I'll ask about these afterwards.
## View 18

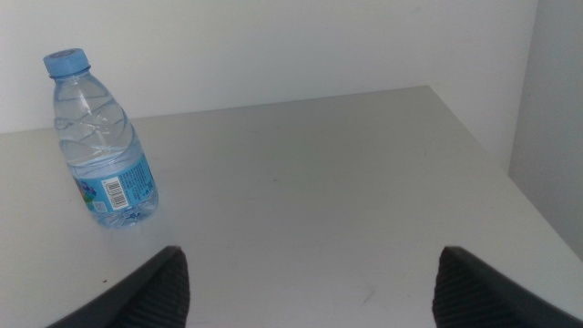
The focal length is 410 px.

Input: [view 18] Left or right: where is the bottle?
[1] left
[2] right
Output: 1
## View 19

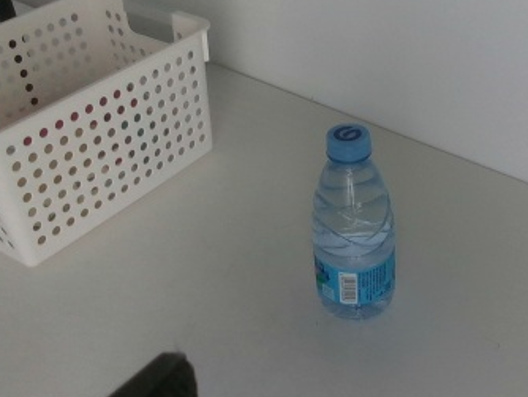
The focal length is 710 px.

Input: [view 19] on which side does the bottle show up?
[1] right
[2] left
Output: 1
